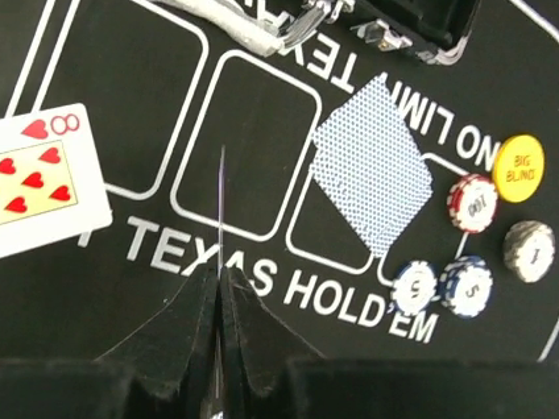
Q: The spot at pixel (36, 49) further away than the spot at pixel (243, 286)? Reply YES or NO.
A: YES.
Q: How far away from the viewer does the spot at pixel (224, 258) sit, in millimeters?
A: Approx. 296mm.
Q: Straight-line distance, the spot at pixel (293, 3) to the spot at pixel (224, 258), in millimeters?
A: Approx. 148mm.
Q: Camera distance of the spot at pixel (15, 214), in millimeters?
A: Approx. 234mm.
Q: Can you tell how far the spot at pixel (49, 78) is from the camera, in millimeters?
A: Approx. 232mm.
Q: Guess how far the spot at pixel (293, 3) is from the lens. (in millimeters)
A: Approx. 289mm.
